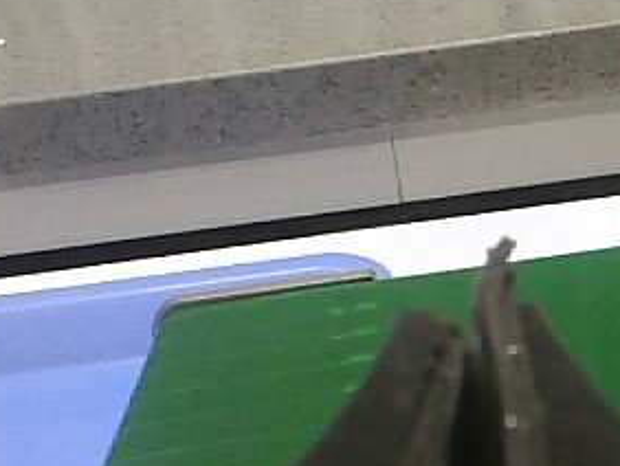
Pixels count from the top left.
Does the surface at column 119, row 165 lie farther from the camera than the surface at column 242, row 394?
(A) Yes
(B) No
(A) Yes
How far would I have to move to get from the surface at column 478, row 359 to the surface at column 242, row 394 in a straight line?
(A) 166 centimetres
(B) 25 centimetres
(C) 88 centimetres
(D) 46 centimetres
(B) 25 centimetres
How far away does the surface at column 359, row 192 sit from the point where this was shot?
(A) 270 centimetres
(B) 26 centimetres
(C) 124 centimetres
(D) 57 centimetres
(D) 57 centimetres
